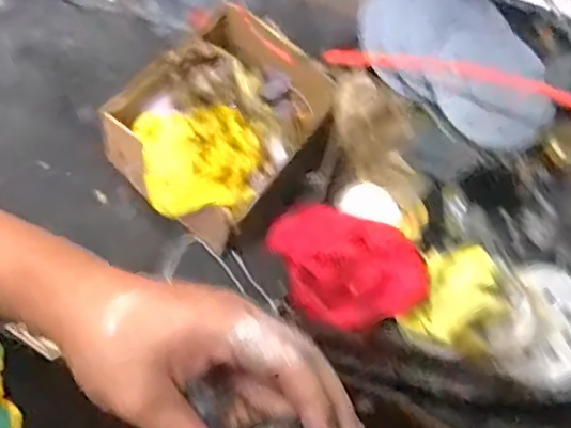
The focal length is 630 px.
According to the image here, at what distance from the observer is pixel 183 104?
1400 mm

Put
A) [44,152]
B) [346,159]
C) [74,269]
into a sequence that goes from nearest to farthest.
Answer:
[74,269]
[346,159]
[44,152]

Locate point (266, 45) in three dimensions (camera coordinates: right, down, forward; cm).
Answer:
(-4.2, -38.3, 143.5)

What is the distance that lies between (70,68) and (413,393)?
1094 millimetres

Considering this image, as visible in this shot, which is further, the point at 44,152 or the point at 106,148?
the point at 44,152

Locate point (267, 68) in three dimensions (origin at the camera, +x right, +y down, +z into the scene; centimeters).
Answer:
(-4.1, -33.5, 145.8)

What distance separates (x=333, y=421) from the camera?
30.8cm

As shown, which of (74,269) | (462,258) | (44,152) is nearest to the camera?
(74,269)

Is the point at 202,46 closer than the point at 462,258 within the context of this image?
No

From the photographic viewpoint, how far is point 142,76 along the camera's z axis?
1318mm

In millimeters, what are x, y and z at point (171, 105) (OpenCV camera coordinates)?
(-249, -239, 1385)

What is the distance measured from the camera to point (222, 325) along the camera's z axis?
310 millimetres

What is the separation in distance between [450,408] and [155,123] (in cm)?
80.9

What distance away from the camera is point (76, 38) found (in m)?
1.545

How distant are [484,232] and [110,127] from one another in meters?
0.876

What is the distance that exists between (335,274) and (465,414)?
73.3 cm

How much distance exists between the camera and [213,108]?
1383 millimetres

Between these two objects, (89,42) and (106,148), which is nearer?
(106,148)

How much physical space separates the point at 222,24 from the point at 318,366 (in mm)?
1215

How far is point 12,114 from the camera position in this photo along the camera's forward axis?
61.69 inches

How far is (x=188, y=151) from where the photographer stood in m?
1.260

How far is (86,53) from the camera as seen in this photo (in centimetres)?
153.6

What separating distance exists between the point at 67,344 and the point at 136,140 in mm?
1010
